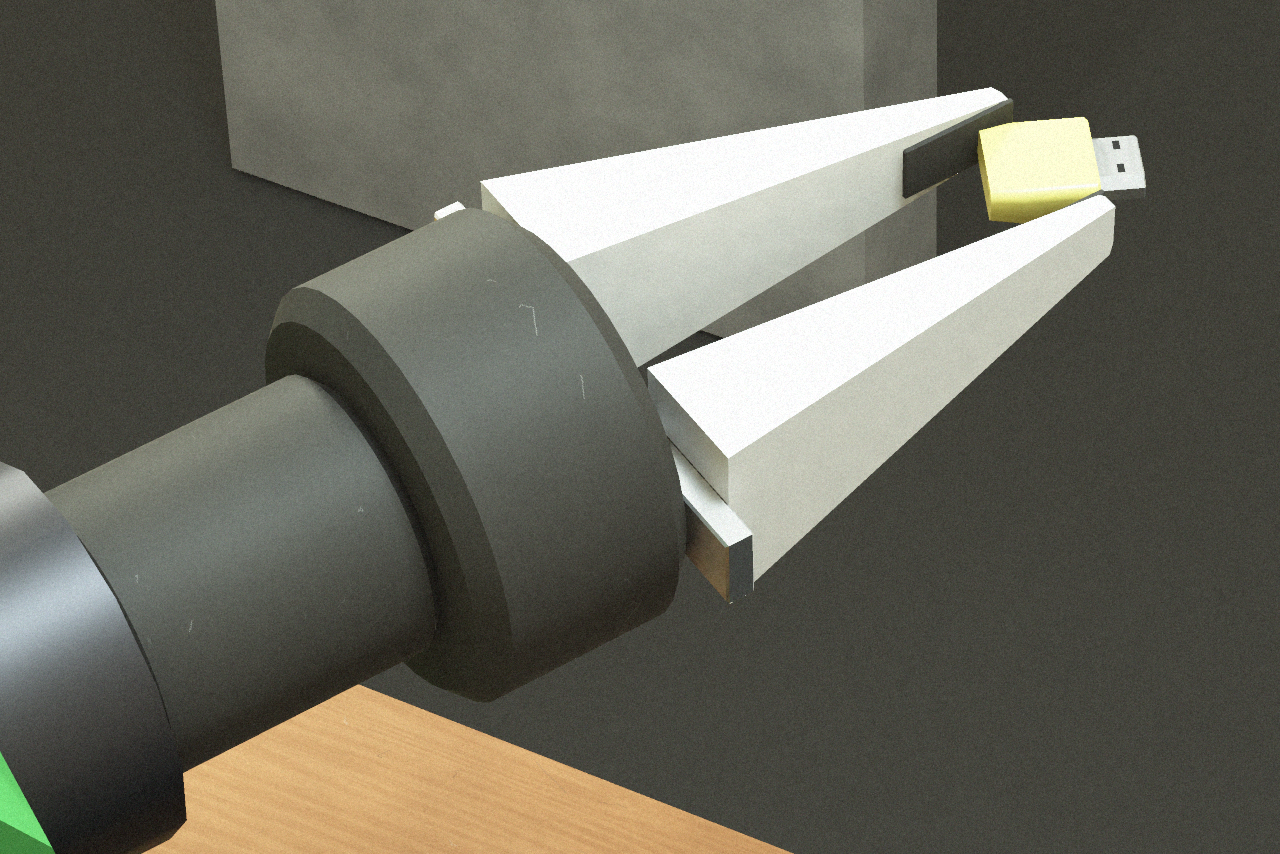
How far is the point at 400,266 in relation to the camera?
0.963m

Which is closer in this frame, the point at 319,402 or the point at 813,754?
the point at 319,402

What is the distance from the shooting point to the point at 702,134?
7.562 feet

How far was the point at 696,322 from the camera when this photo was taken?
1.023 meters

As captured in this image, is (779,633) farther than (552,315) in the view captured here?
Yes

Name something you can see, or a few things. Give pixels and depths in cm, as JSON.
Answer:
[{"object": "plug", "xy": [1054, 167], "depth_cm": 102.3}]

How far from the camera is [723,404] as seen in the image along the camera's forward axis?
965 mm

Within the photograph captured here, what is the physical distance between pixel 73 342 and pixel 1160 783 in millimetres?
543

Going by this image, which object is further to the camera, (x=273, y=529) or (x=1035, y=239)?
(x=1035, y=239)

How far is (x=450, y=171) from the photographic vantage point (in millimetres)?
2401

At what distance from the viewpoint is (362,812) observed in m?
1.216

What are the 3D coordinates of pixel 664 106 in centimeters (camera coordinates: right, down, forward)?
(1.0, -13.6, 230.7)

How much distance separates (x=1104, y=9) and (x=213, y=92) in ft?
1.377

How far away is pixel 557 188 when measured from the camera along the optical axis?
1003 mm

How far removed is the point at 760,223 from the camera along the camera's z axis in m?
1.014

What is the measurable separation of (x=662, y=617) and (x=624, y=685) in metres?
0.044

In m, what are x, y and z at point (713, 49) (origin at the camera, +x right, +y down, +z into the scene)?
(0.031, -0.158, 2.272)

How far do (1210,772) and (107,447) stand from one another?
0.505m
